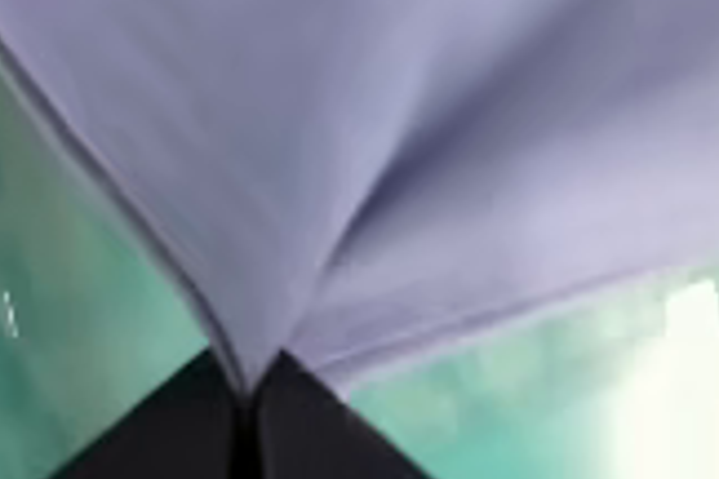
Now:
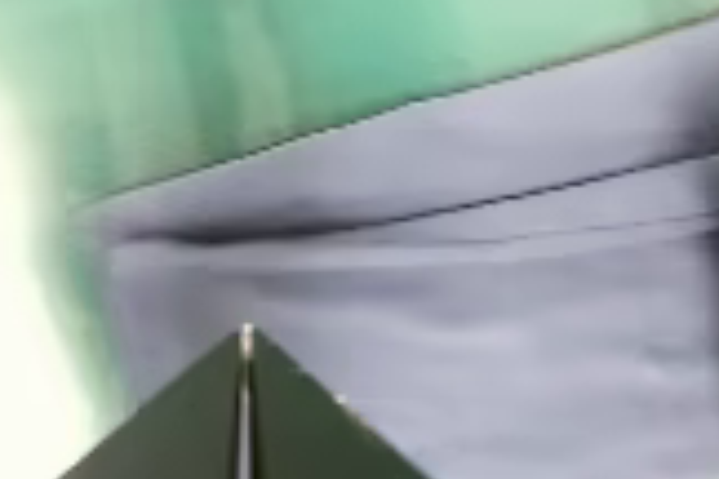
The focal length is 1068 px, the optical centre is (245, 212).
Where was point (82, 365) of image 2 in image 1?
out of view
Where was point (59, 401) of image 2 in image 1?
out of view
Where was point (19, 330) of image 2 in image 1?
out of view
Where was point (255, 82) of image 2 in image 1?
out of view
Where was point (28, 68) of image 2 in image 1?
out of view
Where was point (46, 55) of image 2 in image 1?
out of view
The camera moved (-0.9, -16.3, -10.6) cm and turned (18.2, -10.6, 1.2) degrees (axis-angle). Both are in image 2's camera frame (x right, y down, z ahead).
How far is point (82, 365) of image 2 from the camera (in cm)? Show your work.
In image 1: out of view, so can't triangulate
Estimated depth: about 36.9 cm
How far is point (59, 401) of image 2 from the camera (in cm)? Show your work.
In image 1: out of view, so can't triangulate
Estimated depth: about 36.9 cm
